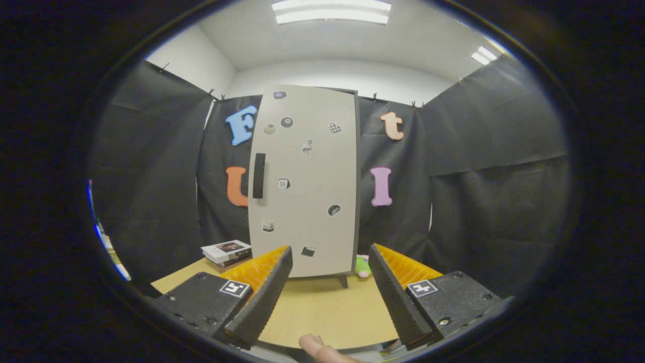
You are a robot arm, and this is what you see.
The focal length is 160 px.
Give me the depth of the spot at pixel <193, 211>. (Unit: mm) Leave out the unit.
853

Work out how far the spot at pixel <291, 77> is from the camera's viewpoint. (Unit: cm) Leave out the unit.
130.8

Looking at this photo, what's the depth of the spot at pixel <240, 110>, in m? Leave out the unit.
1.027

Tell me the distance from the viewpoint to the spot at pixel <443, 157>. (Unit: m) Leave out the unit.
0.972

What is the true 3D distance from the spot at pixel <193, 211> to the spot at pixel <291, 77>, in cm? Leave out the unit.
166.2

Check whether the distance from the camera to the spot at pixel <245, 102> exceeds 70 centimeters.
yes

